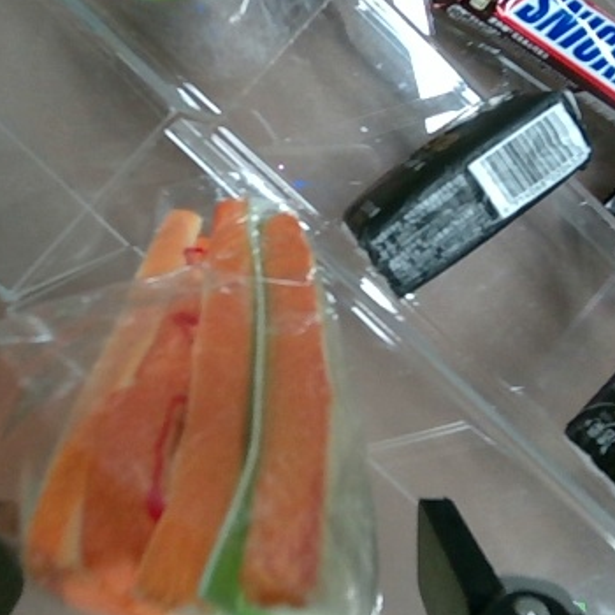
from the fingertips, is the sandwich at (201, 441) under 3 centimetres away No
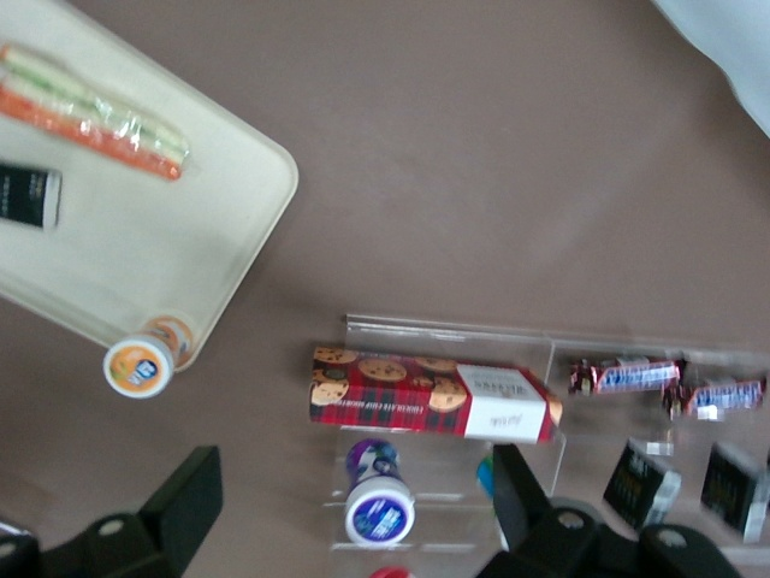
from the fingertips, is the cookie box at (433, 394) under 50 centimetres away Yes
